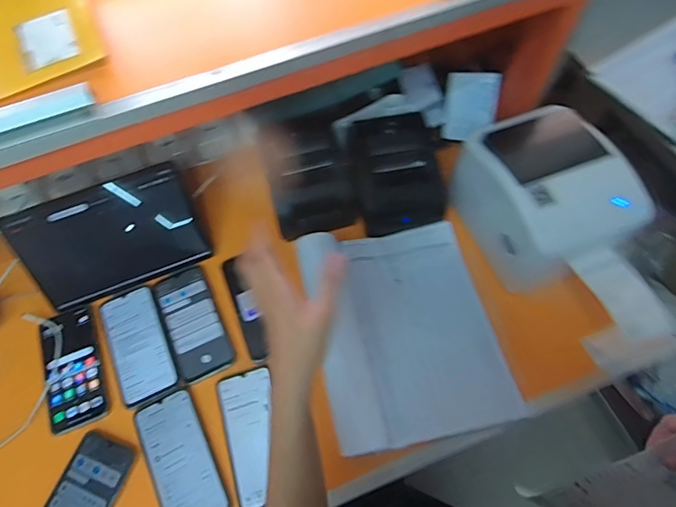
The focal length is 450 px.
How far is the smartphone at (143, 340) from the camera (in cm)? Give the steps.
Edges: (120, 295), (153, 397)
Real size parallel to the image plane ≈ 15.4 cm
Apparent size = sqrt((153 - 120)^2 + (397 - 295)^2) = 107 px
Distance = focal length * real size / apparent size = 450 * 15.4 / 107 = 64.8 cm
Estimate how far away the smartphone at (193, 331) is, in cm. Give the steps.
Edges: (173, 275), (211, 373)
Real size parallel to the image plane ≈ 15.5 cm
Apparent size = sqrt((211 - 173)^2 + (373 - 275)^2) = 105 px
Distance = focal length * real size / apparent size = 450 * 15.5 / 105 = 66.4 cm
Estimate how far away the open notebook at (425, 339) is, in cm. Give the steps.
Edges: (386, 236), (431, 441)
Real size parallel to the image plane ≈ 28.7 cm
Apparent size = sqrt((431 - 386)^2 + (441 - 236)^2) = 210 px
Distance = focal length * real size / apparent size = 450 * 28.7 / 210 = 61.5 cm
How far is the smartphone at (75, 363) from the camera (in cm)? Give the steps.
Edges: (62, 313), (81, 425)
Real size parallel to the image plane ≈ 16.0 cm
Apparent size = sqrt((81 - 62)^2 + (425 - 313)^2) = 114 px
Distance = focal length * real size / apparent size = 450 * 16.0 / 114 = 63.2 cm
